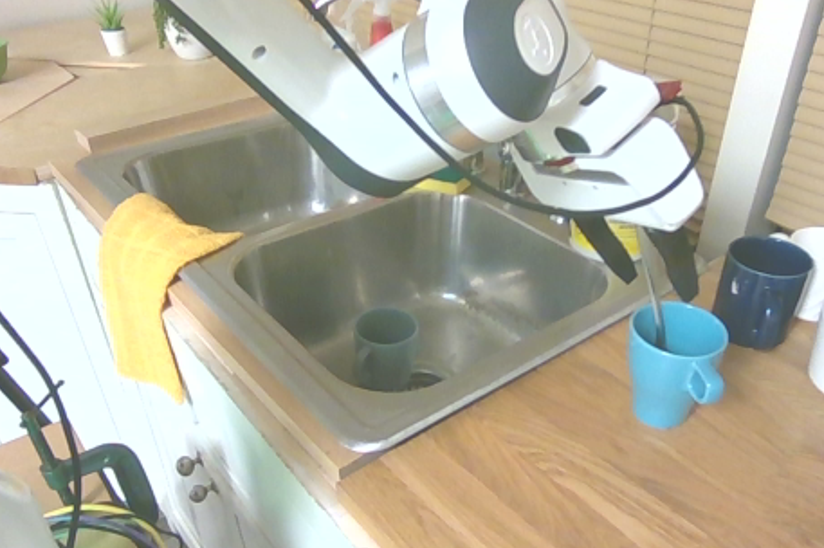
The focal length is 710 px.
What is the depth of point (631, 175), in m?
0.494
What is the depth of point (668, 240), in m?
0.560
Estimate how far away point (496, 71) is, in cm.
41.4
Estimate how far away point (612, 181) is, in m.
0.537
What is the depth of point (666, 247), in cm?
56.2
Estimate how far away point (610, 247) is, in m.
0.662
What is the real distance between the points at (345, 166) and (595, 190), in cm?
20.6
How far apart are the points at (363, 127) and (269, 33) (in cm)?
8.0
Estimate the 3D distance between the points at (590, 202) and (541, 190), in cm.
7.3
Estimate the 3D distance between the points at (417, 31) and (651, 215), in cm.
21.7
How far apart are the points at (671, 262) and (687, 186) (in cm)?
8.4
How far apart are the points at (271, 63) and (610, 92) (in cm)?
23.2
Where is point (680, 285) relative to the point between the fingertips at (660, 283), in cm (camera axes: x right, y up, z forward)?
-0.1, -0.5, -5.5
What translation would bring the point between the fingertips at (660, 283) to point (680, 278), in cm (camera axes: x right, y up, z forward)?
-0.3, 0.1, -6.0
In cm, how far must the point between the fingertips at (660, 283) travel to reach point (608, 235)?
6.5
